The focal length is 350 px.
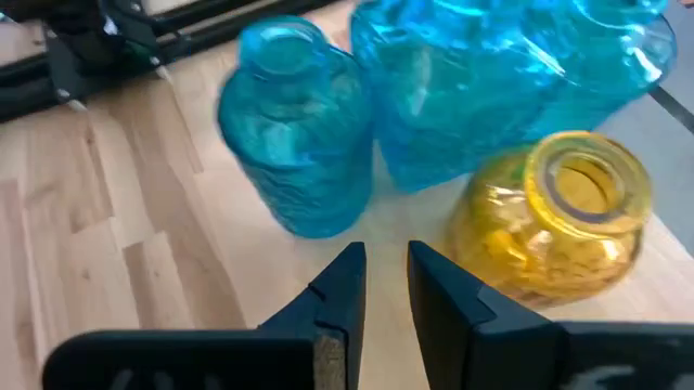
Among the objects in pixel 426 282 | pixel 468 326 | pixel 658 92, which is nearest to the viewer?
pixel 468 326

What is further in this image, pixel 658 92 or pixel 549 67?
pixel 658 92

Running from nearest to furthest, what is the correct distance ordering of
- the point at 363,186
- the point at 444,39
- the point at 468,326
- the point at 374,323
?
the point at 468,326 < the point at 444,39 < the point at 363,186 < the point at 374,323

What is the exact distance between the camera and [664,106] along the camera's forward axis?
1.431 metres

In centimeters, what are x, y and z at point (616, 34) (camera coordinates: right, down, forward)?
(10.5, -6.4, 13.9)

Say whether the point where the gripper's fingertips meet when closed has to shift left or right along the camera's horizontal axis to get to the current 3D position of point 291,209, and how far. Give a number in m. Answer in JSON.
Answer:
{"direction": "left", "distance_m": 0.040}

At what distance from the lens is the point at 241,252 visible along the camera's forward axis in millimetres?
347

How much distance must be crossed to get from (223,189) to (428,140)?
0.951ft

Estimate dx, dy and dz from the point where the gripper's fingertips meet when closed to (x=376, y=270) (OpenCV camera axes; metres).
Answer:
(0.002, 0.022, 0.082)

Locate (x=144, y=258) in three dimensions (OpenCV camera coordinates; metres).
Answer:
(-0.207, 0.063, 0.347)

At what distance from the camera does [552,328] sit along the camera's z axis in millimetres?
39

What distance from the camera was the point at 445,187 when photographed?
0.686 feet

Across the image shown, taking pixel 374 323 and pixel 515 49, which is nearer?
pixel 515 49

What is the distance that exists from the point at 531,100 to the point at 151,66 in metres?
0.451

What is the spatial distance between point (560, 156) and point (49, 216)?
0.465 meters

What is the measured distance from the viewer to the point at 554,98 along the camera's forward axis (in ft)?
0.477

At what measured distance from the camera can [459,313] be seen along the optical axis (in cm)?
6.5

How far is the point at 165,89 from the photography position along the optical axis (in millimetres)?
437

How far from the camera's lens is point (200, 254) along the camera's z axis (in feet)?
1.139

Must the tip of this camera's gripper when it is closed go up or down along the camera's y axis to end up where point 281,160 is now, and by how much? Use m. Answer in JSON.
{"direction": "up", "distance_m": 0.031}

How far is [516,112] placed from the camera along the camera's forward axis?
0.454 ft

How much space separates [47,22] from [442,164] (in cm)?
45.0

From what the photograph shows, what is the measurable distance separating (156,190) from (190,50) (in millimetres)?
197

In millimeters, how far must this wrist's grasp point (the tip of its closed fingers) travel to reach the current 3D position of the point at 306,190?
52

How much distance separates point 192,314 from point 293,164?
0.262 meters

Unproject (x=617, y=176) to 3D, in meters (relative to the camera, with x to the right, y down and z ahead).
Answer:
(0.092, -0.007, 0.122)

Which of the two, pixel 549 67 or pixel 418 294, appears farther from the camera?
pixel 549 67
